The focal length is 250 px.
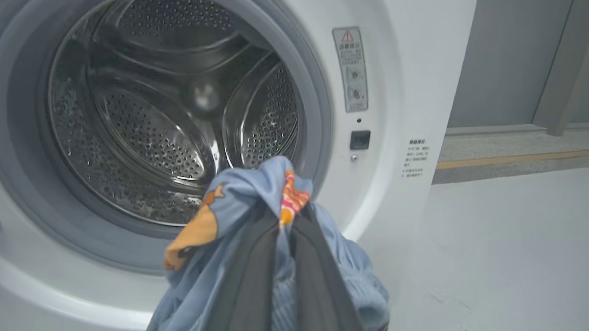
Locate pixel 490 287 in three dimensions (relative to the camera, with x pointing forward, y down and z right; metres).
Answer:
(0.701, 0.343, 0.548)

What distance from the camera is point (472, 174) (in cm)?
127.8

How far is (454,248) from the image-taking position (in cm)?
83.7

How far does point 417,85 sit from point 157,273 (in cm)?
37.4

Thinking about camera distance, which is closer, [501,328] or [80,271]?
[80,271]

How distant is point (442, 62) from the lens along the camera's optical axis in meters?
0.25

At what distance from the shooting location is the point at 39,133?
0.803 feet

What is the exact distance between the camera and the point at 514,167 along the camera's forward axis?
1.30 m

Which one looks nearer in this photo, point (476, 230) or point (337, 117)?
point (337, 117)

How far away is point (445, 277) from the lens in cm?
73.1

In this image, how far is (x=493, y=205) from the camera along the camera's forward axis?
3.486 ft

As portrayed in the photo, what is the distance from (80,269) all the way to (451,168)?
138.6cm

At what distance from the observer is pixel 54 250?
270 millimetres

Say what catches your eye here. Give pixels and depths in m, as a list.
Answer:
- steel drum (169,107): 0.535 m

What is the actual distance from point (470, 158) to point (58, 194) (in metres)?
1.52

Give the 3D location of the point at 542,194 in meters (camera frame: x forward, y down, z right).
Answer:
(1.138, 0.134, 1.144)

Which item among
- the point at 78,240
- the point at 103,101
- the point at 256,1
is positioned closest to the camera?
the point at 256,1

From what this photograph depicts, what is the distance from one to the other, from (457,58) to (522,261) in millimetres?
877
